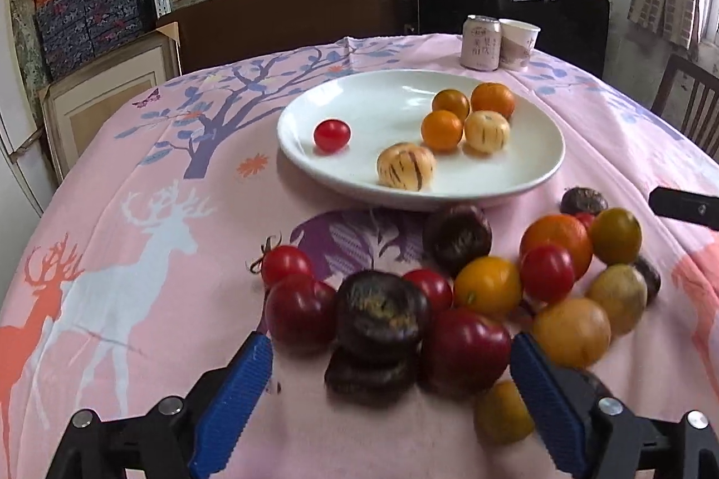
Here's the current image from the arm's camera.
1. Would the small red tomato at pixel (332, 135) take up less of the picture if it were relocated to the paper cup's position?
Yes.
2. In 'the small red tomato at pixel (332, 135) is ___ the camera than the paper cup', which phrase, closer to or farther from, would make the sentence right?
Closer to.
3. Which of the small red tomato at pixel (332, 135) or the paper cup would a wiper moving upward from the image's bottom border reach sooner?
The small red tomato.
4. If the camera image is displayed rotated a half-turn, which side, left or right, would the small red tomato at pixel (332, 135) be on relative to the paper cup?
Right.
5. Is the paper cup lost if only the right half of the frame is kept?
No.
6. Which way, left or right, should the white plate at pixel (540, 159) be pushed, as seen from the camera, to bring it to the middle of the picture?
Left.
